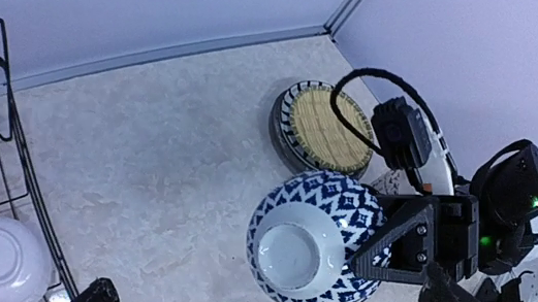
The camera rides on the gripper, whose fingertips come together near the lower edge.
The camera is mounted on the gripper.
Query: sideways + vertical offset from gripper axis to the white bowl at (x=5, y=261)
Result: 26.1cm to the left and 16.7cm down
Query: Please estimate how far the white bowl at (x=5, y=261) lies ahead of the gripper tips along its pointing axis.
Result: 13.1cm
